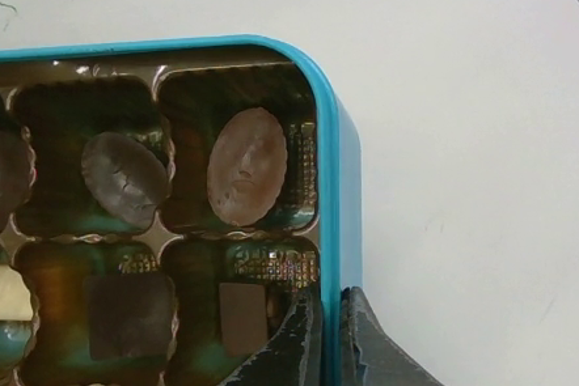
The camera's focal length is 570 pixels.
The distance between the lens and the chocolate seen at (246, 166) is 16.9 cm.
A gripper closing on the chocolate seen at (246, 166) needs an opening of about 2.5 cm.
